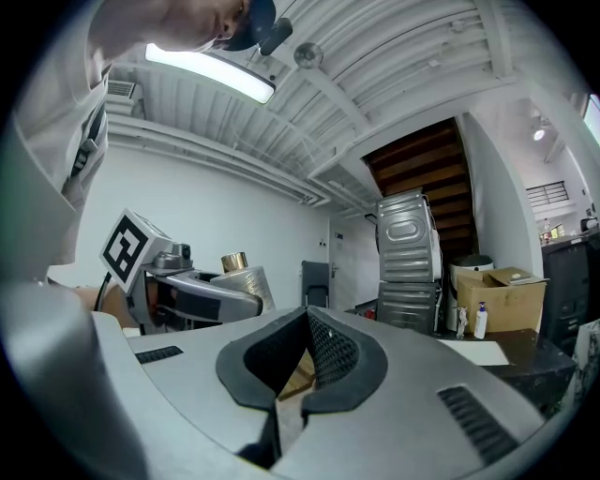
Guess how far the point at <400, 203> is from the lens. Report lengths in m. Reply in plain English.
Measured from the camera, the point at <400, 203> is 1.16 m away.
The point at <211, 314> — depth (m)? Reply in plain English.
The image puts the point at <211, 314> at a depth of 0.11 m.
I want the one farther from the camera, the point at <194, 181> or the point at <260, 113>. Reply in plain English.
Of the two, the point at <194, 181> and the point at <260, 113>, the farther is the point at <194, 181>.
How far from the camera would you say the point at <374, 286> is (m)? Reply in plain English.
The estimated depth of the point at <374, 286> from the camera is 4.04 m.
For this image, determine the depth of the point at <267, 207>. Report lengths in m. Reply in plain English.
Looking through the camera, the point at <267, 207> is about 2.22 m away.
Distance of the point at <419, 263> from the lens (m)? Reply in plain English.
Seen from the camera, the point at <419, 263> lies at a depth of 0.95 m.
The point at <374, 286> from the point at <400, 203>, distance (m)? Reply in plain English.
distance from the point at <374, 286> to the point at <400, 203> is roughly 3.67 m
